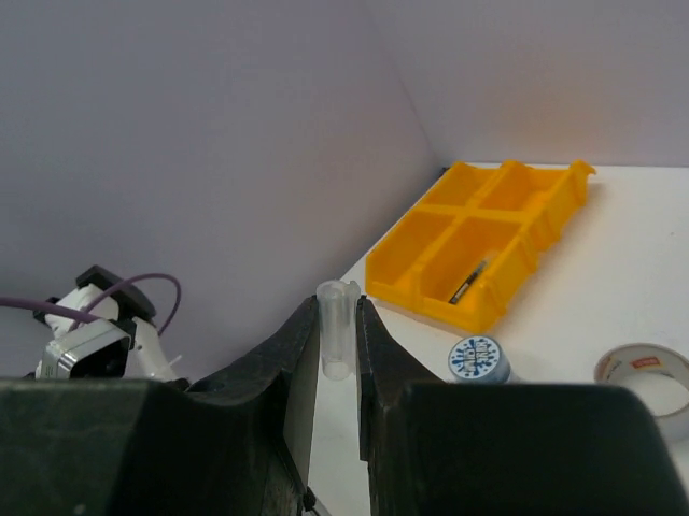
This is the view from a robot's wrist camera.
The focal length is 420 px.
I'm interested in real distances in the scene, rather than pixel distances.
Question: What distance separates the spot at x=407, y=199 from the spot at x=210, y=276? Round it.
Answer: Roughly 0.49 m in a straight line.

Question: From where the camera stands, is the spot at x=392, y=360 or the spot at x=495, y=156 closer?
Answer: The spot at x=392, y=360 is nearer the lens.

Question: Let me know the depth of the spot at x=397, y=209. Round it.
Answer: It's 0.99 m away.

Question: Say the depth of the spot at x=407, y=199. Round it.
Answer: The spot at x=407, y=199 sits about 1.00 m away.

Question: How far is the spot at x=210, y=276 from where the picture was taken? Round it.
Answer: Looks like 0.75 m.

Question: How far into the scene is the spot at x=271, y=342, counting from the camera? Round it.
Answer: Maybe 0.10 m.

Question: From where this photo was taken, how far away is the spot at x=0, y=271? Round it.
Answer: 0.58 m, roughly.

